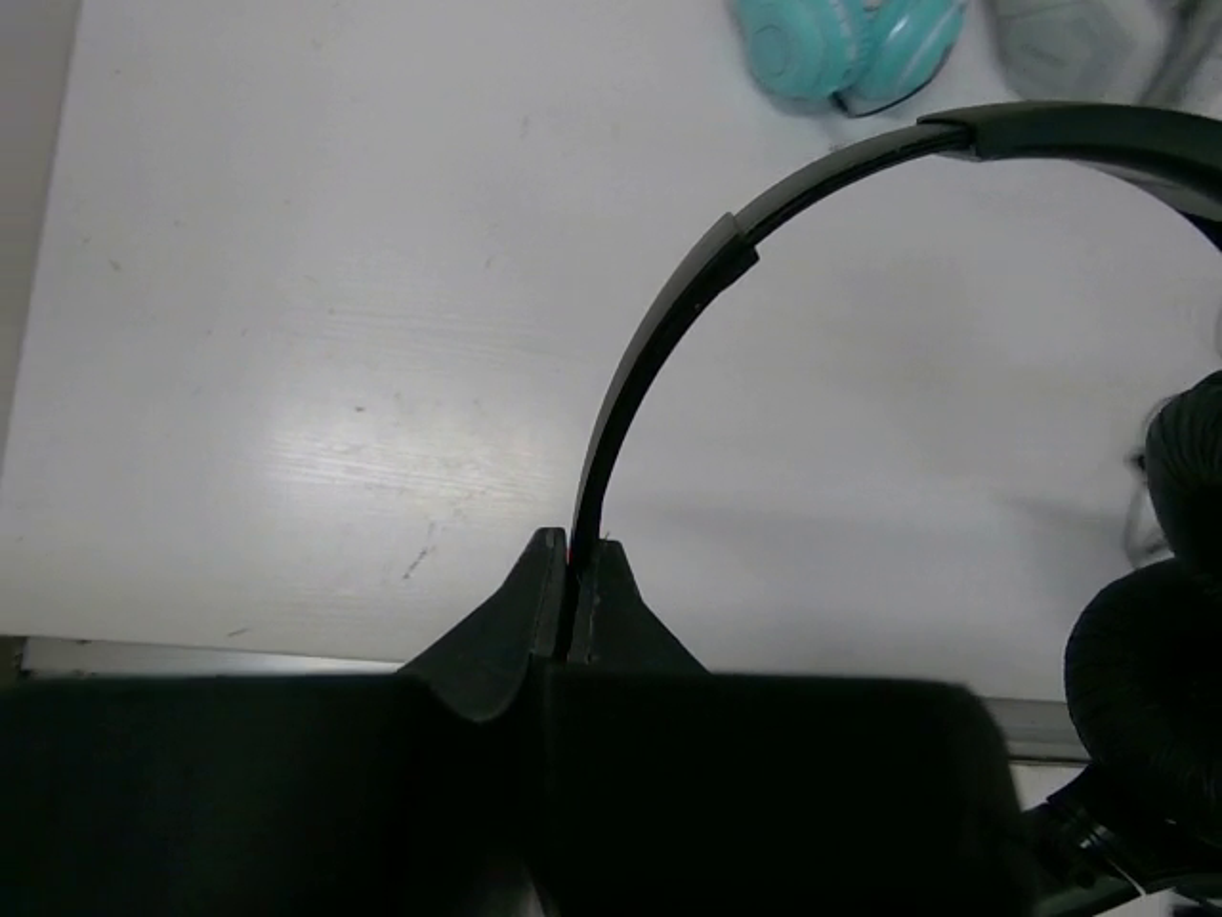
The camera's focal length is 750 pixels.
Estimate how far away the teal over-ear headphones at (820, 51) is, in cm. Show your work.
Physical span ≈ 13.6 cm
Edge pixels: (747, 51), (949, 51)
Span in the image = 949 - 747 = 202 px
Distance = focal length * physical span / span in the image = 750 * 13.6 / 202 = 50.5 cm
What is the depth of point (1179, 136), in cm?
9.5
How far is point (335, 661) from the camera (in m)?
0.479
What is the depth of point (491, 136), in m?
0.522
